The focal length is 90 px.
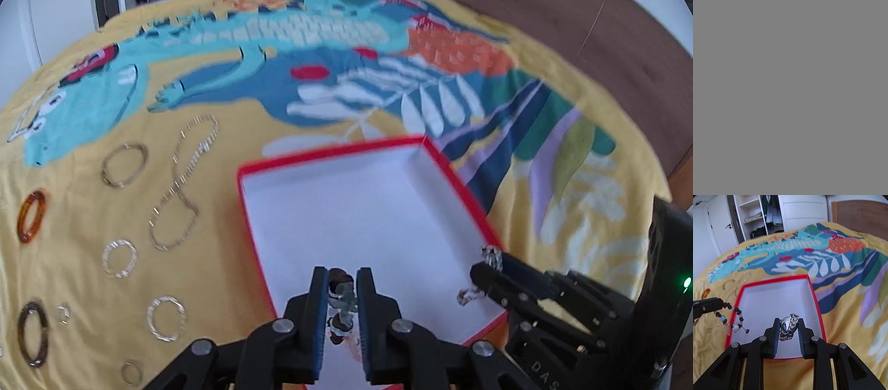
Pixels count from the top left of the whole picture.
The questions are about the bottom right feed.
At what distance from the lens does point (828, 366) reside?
0.143 ft

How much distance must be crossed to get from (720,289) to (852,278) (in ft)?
1.787

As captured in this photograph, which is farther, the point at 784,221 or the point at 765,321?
the point at 784,221

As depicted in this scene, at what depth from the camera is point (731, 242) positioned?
4.791ft

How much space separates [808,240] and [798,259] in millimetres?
352

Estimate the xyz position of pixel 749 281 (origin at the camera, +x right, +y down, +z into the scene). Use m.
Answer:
(-0.160, -0.043, 0.336)

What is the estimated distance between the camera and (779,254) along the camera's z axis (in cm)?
47.9

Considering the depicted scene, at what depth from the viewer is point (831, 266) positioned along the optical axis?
32.3 cm

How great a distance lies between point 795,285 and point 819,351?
227 mm

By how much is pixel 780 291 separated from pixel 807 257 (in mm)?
221

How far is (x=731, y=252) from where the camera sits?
0.847 metres

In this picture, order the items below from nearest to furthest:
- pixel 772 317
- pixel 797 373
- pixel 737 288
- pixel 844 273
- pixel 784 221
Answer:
pixel 797 373
pixel 772 317
pixel 844 273
pixel 737 288
pixel 784 221

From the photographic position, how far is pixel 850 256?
327mm

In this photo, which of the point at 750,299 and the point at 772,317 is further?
the point at 750,299

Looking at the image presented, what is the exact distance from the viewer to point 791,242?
1.989ft

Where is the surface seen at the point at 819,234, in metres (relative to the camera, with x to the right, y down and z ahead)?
(0.238, -0.486, 0.638)

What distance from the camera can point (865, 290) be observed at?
21.3 centimetres
